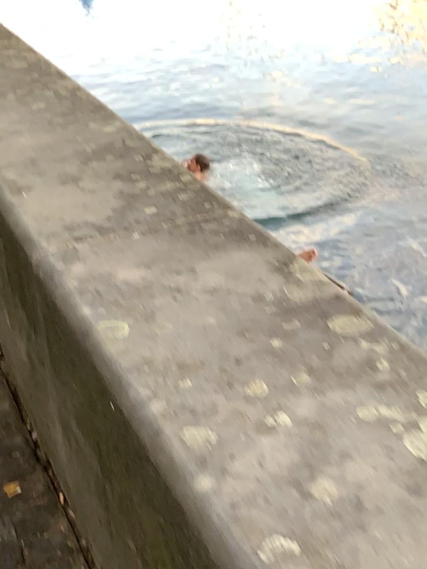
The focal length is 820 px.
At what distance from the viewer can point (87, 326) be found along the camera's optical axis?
1292 millimetres

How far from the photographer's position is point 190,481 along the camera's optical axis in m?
0.97

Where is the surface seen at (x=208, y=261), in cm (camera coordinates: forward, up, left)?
(146, 4, 1)

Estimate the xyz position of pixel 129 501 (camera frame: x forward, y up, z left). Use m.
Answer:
(1.20, -0.32, 0.13)

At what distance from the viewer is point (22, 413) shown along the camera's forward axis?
230 centimetres

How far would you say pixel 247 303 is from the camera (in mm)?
1324

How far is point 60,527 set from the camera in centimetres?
187

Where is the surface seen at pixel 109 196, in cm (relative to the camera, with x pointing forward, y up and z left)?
(175, 19, 22)

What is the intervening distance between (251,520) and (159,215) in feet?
2.84

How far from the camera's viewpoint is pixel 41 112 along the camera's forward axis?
7.55ft

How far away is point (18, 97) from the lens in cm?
244

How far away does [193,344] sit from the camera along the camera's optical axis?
1.22 metres

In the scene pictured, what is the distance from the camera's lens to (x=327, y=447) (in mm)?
1007
